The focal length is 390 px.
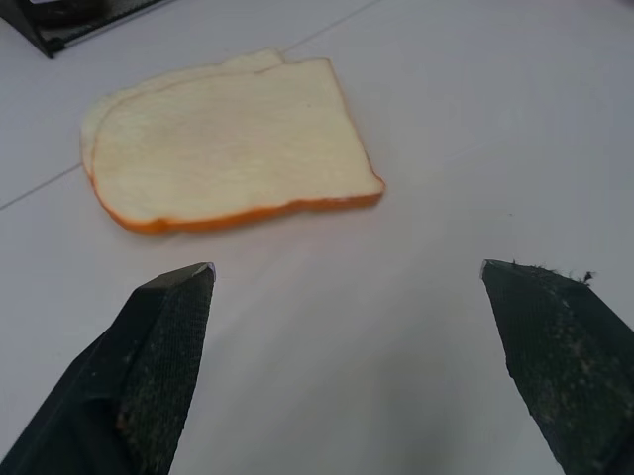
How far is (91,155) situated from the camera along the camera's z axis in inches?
8.21

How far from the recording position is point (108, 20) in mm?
329

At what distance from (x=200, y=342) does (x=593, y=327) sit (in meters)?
0.078

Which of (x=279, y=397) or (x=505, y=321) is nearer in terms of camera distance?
(x=505, y=321)

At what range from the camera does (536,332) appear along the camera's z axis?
0.253 feet

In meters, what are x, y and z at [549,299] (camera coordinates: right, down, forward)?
(0.044, 0.011, 0.073)

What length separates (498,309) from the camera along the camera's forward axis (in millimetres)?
94

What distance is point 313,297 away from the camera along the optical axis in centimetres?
17.2

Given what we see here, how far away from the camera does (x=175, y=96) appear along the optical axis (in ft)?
0.776

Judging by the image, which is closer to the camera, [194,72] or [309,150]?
[309,150]

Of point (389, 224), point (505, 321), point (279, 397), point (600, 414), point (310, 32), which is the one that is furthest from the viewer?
point (310, 32)

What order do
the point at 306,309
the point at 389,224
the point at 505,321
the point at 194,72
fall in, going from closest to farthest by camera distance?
the point at 505,321 < the point at 306,309 < the point at 389,224 < the point at 194,72

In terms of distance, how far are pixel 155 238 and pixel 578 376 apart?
17.9 centimetres

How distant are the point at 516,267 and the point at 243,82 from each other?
0.685 feet

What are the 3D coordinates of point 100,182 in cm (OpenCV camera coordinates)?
(-11.1, -2.9, 19.8)

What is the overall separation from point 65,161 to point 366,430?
21.8 centimetres

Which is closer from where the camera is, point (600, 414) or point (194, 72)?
point (600, 414)

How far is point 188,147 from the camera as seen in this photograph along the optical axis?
0.690 ft

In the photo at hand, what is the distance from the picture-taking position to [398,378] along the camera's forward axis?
144mm

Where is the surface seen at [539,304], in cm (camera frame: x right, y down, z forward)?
(4.4, 1.3, 7.6)

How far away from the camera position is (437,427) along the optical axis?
0.127 metres

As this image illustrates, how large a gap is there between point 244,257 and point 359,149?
0.293ft
